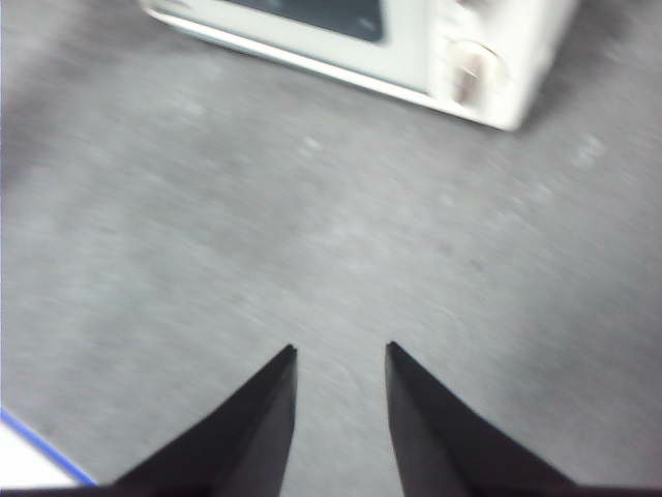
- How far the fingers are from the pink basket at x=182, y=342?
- I don't see a pink basket.
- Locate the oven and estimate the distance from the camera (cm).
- x=455, y=52, 30.0 cm
